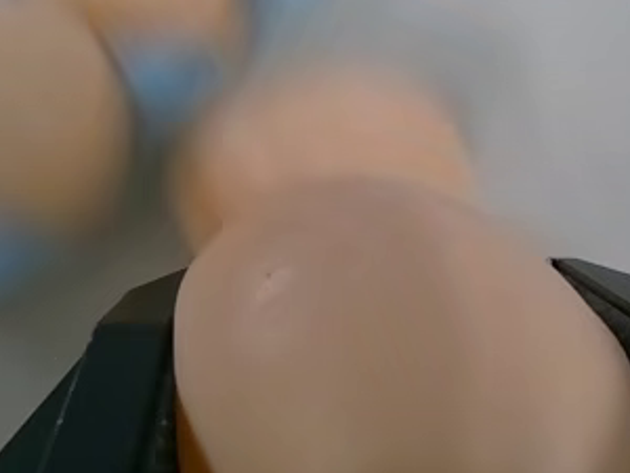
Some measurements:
Prompt: Please estimate how far pixel (507, 247) lies from pixel (219, 263).
A) 2 inches
B) 1 inch
C) 4 inches
D) 7 inches
Response: B)

Prompt: What's the z-distance of pixel (362, 251) from the camera?
A) 2 inches
B) 3 inches
Response: B)

Prompt: What's the z-distance of pixel (299, 303) from the camera? Round it.
Response: 3 inches

Prompt: Give an estimate of the distance between pixel (66, 434) and pixel (362, 251). Round it.
Response: 1 inch

Prompt: From the viewpoint of this shot, is pixel (234, 423) under 3.3 inches away?
A) Yes
B) No
Response: A)

Prompt: i need the depth for pixel (219, 263)
A) 2 inches
B) 3 inches
Response: B)

Prompt: Estimate depth: pixel (507, 247).
A) 2 inches
B) 3 inches
Response: B)

